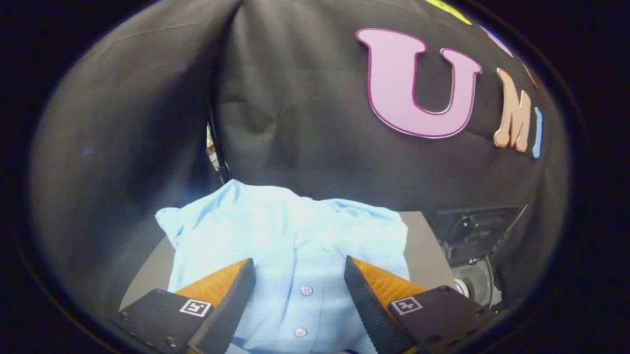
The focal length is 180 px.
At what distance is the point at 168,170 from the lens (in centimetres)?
24.3

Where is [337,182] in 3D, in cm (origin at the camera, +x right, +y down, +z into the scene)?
(5.7, 1.5, 46.7)

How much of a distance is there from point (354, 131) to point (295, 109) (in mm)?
139

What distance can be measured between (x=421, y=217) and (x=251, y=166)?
15.02 inches

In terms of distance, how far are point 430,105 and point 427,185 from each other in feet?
0.818

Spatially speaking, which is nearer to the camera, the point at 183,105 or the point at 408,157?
the point at 183,105

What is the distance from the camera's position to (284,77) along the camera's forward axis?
32.2cm

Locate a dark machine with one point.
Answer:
(474, 243)

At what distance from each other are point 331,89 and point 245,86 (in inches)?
7.03

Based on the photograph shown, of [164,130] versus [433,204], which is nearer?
[164,130]

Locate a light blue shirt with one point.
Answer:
[288,237]

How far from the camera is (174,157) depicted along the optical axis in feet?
0.822

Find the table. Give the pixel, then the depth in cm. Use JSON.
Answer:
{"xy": [423, 243], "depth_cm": 21.0}

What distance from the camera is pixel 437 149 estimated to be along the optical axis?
1.272 ft

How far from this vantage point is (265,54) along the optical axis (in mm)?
286

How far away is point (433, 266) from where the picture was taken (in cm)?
17.0

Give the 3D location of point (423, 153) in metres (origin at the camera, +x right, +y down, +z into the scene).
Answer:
(0.270, -0.071, 0.400)

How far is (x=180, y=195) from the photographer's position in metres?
0.277

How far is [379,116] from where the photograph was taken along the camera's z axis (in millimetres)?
364

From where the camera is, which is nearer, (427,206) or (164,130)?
(164,130)
